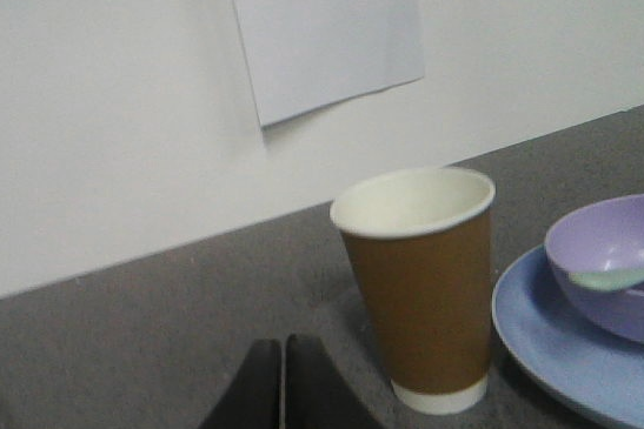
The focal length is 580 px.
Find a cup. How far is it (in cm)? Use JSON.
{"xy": [424, 289], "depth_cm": 29.8}
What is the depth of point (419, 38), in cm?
63.2
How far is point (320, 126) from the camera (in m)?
0.65
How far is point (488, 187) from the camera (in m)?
0.31
